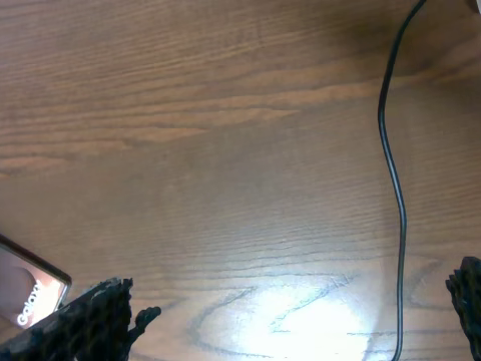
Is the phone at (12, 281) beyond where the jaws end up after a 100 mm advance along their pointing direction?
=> Yes.
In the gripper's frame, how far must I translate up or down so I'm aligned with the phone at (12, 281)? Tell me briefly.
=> Shift 201 mm down.
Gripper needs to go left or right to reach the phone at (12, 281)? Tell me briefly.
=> Left, I think.
